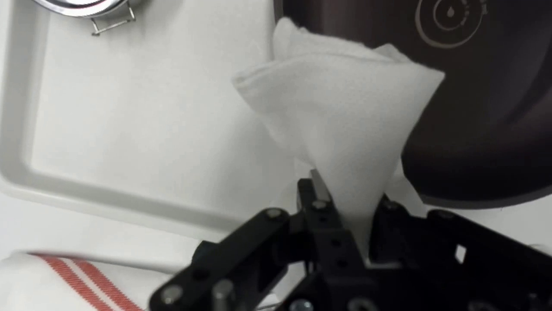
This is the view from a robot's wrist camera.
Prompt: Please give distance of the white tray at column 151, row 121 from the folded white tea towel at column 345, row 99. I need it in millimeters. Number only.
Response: 213

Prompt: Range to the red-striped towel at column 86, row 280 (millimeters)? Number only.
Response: 298

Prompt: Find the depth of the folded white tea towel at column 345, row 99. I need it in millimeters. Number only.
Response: 139

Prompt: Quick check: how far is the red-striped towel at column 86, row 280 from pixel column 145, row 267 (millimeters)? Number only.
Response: 51

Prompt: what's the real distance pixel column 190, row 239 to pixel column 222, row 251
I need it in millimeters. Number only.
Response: 227

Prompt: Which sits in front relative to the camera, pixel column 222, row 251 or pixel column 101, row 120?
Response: pixel column 222, row 251

